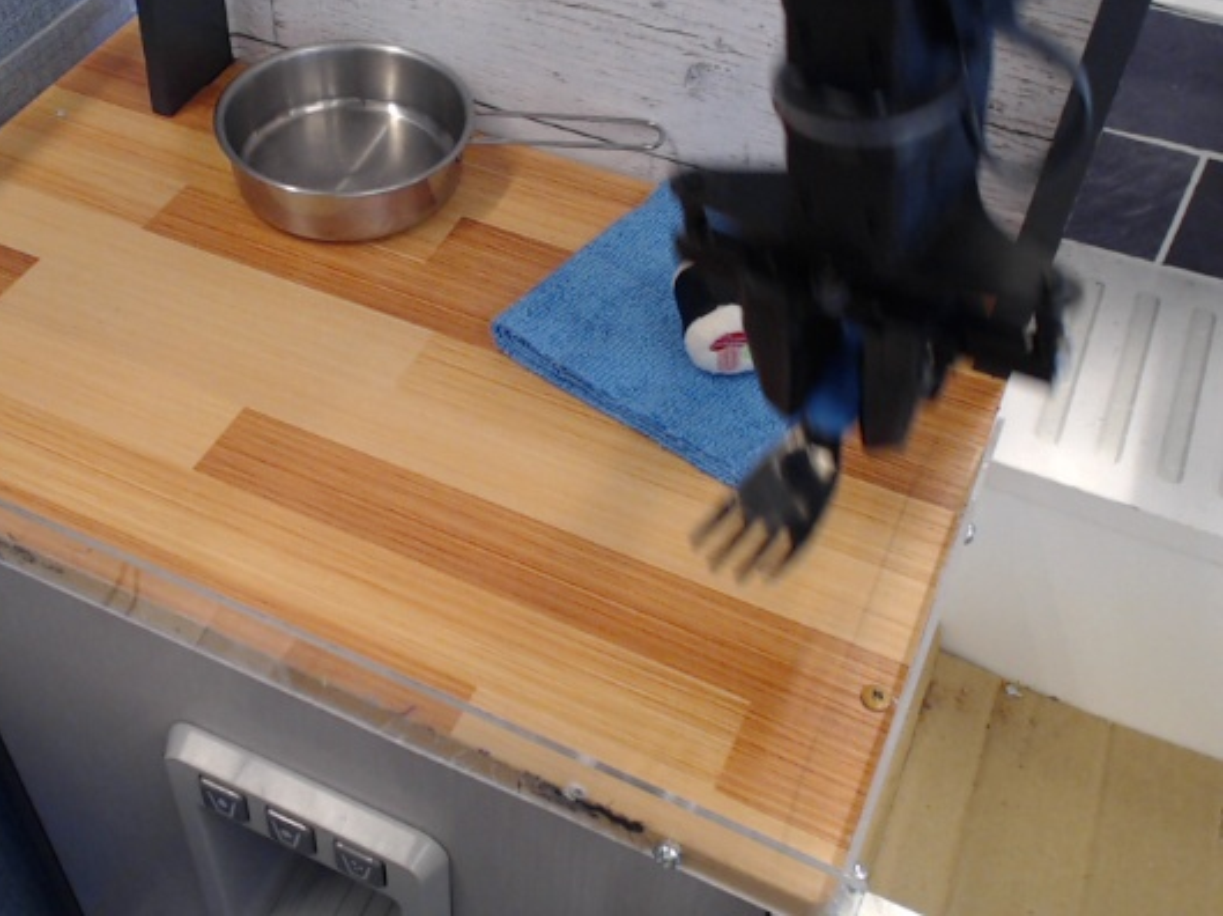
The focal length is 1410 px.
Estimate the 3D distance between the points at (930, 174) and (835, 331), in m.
0.075
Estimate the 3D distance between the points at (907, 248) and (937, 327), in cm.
2.1
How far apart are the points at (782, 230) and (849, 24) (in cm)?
6.7
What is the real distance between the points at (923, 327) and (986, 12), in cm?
7.8
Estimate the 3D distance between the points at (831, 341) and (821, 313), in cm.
1.4
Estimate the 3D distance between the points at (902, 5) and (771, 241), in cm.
9.0
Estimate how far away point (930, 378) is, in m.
0.337
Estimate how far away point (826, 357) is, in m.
0.387
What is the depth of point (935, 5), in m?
0.283
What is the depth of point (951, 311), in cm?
33.0
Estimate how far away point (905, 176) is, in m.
0.305
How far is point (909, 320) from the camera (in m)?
0.334
